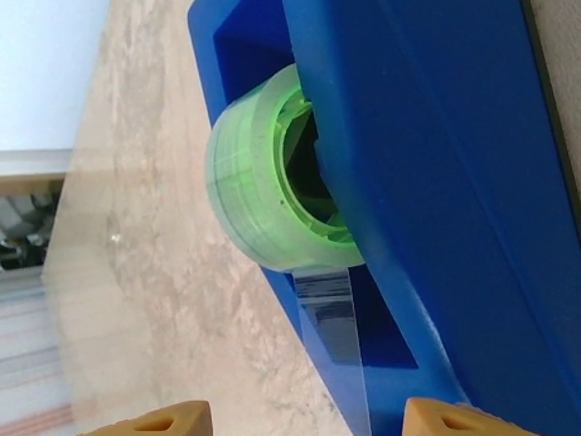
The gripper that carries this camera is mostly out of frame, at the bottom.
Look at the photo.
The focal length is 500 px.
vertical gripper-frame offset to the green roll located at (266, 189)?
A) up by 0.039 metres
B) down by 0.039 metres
A)
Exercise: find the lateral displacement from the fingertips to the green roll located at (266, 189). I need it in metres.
left by 0.008 metres
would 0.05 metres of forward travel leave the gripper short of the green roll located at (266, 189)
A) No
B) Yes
A)
